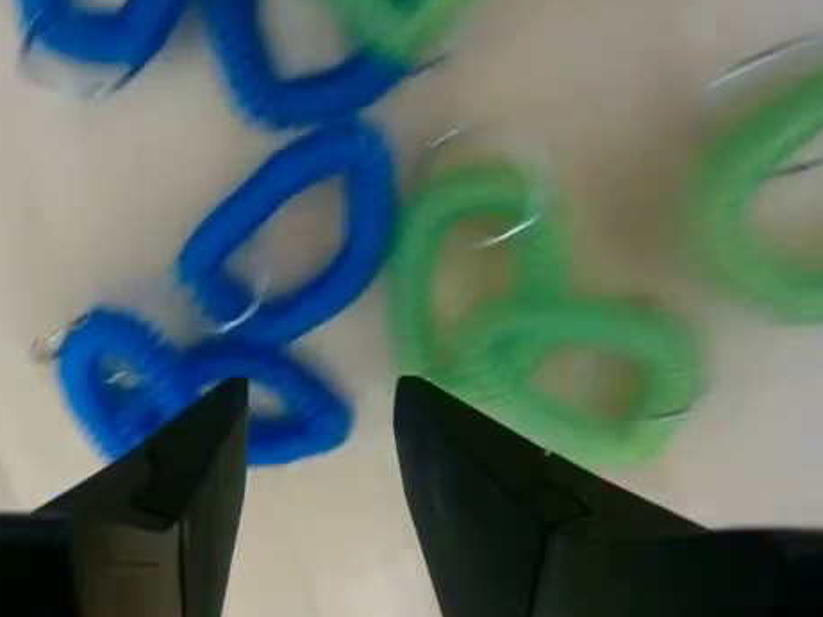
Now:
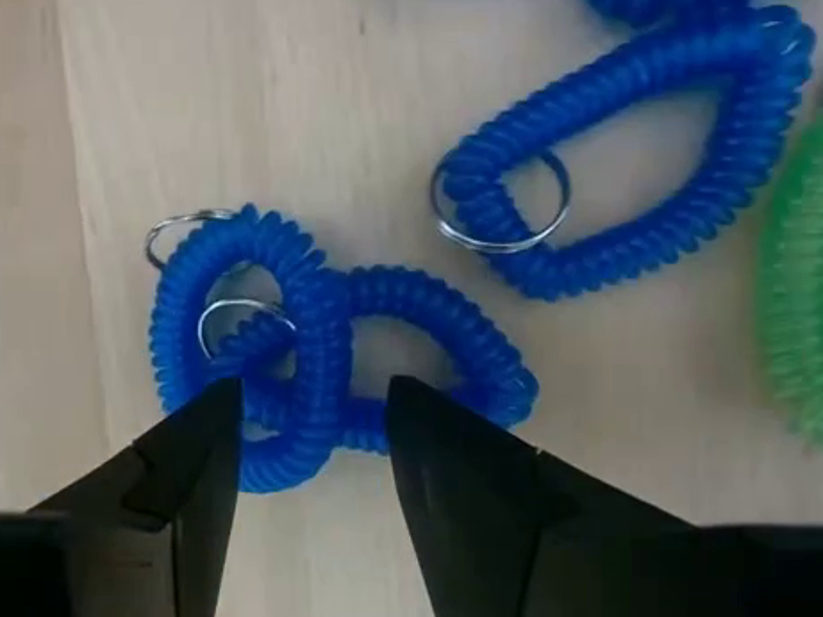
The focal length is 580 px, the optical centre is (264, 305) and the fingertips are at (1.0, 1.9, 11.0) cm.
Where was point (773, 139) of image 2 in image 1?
[385, 211]
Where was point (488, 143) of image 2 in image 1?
[201, 243]
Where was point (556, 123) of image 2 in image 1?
[245, 219]
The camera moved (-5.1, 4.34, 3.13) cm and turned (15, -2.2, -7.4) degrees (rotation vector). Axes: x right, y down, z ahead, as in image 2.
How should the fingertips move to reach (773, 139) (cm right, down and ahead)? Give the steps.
Same point in image 1: (385, 211)
Lens distortion: small
Corrected for the turn = (385, 211) rotated by (-15, 2.2, 7.4) degrees = (409, 381)
Disparity in x = 409 - 773 = -364 px
Pixels from centre = 409 - 264 = 145 px
Depth = (focal length * move right - pixels from centre * move ahead) / disparity = (580 * (-5.1) - 145 * 3.13) / (-364) = (-2958 - 453.85) / (-364) = -3411.85 / (-364) = 9.4 cm
Right of the camera ≈ 8.4 cm
Down from the camera ≈ -2.7 cm
Offset = (right, down, depth) - fingertips = (8.4, -2.7, 9.4) - (1.0, 1.9, 11.0) = (7.4, -4.6, -1.6) cm
Between the fingers? no
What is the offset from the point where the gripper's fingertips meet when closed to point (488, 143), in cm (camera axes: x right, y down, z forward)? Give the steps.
Same point in image 1: (201, 243)
Lens distortion: small
Corrected for the turn = (201, 243) rotated by (-15, 2.2, 7.4) degrees = (222, 389)
Disparity in x = 222 - 488 = -266 px
Pixels from centre = 222 - 264 = -42 px
Depth = (focal length * move right - pixels from centre * move ahead) / disparity = (580 * (-5.1) - (-42) * 3.13) / (-266) = (-2958 - (-131.46)) / (-266) = -2826.54 / (-266) = 10.6 cm
Right of the camera = (x - centre x) * depth / focal length = (488 - 264) * 10.6 / 580 = 4.1 cm
Down from the camera = (y - centre y) * depth / focal length = (143 - 305) * 10.6 / 580 = -3.0 cm
Offset = (right, down, depth) - fingertips = (4.1, -3.0, 10.6) - (1.0, 1.9, 11.0) = (3.1, -4.9, -0.4) cm
Between the fingers? no
